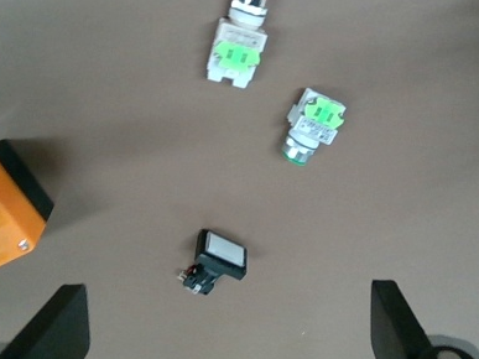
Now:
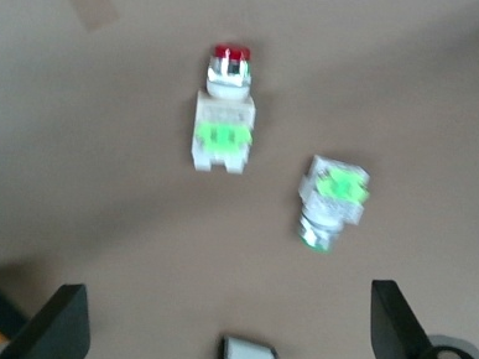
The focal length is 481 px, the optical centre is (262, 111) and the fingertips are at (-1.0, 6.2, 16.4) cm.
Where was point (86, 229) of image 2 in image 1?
[104, 119]
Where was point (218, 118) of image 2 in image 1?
[236, 39]
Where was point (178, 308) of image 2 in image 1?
[171, 200]
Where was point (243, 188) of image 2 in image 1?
[243, 104]
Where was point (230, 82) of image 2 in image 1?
[251, 12]
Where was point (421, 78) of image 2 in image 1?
[401, 37]
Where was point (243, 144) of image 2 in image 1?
[251, 65]
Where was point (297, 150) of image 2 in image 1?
[293, 80]
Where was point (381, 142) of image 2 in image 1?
[360, 85]
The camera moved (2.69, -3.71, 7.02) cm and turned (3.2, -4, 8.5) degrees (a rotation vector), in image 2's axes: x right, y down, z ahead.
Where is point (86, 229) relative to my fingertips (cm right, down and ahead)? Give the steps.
Same point in image 1: (104, 119)
Lens distortion: small
With the camera's turn undone = (104, 119) rotated by (-3.2, 4, -8.5) degrees = (145, 166)
Shift in y = 166 - 229 = -63 px
Pixels from centre = 166 - 111 = 55 px
Depth = (focal length * move down - pixels from centre * move ahead) / shift = (481 * (-3.71) - 55 * 7.02) / (-63) = (-1784.51 - 386.1) / (-63) = -2170.61 / (-63) = 34.5 cm
Right of the camera = (x - centre x) * depth / focal length = (86 - 262) * 34.5 / 481 = -12.6 cm
Down from the camera = (y - centre y) * depth / focal length = (229 - 111) * 34.5 / 481 = 8.5 cm
From the fingertips = (right, down, depth) - fingertips = (-12.6, 8.5, 34.5) - (-1.0, 6.2, 16.4) = (-11.6, 2.3, 18.1) cm
Between the fingers? no
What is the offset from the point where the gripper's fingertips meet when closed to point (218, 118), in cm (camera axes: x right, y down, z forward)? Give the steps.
Same point in image 1: (236, 39)
Lens distortion: small
With the camera's turn undone = (236, 39) rotated by (-3.2, 4, -8.5) degrees = (261, 68)
Shift in y = 68 - 118 = -50 px
Pixels from centre = 68 - 111 = -43 px
Depth = (focal length * move down - pixels from centre * move ahead) / shift = (481 * (-3.71) - (-43) * 7.02) / (-50) = (-1784.51 - (-301.86)) / (-50) = -1482.65 / (-50) = 29.7 cm
Right of the camera = (x - centre x) * depth / focal length = (218 - 262) * 29.7 / 481 = -2.7 cm
Down from the camera = (y - centre y) * depth / focal length = (118 - 111) * 29.7 / 481 = 0.4 cm
From the fingertips = (right, down, depth) - fingertips = (-2.7, 0.4, 29.7) - (-1.0, 6.2, 16.4) = (-1.7, -5.8, 13.3) cm
Between the fingers? no
